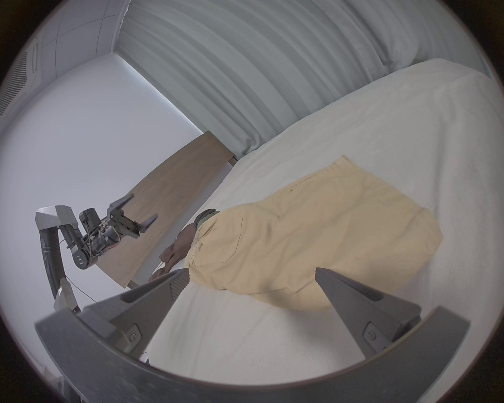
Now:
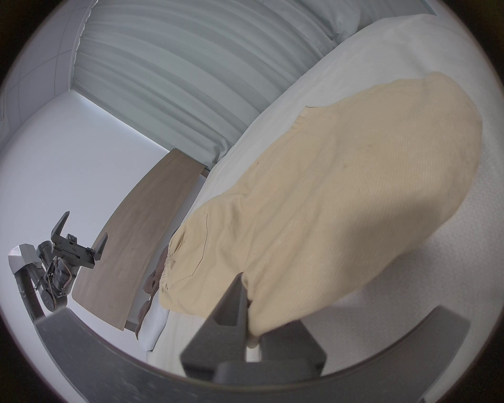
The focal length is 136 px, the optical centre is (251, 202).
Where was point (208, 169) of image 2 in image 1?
[236, 158]
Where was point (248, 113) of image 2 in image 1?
[287, 116]
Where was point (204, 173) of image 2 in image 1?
[231, 161]
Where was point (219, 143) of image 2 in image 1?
[252, 137]
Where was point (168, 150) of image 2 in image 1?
[201, 132]
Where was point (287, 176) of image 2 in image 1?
[311, 220]
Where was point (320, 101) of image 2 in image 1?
[356, 152]
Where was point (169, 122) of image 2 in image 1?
[208, 105]
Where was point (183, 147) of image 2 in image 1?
[216, 132]
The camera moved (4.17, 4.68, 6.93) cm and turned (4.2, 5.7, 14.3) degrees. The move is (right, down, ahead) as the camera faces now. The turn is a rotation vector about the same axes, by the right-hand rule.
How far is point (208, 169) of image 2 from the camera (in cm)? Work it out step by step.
Match in image 1: (236, 158)
Lens distortion: small
Corrected for the turn = (236, 158) rotated by (-4.2, -5.7, -14.3) degrees = (213, 175)
Disparity in y = 175 − 169 = 6 px, too small to triangulate
Depth by eye ≈ 136.4 cm
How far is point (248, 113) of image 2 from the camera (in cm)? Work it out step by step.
Match in image 1: (287, 116)
Lens distortion: too large to triangulate
Depth by eye ≈ 94.4 cm
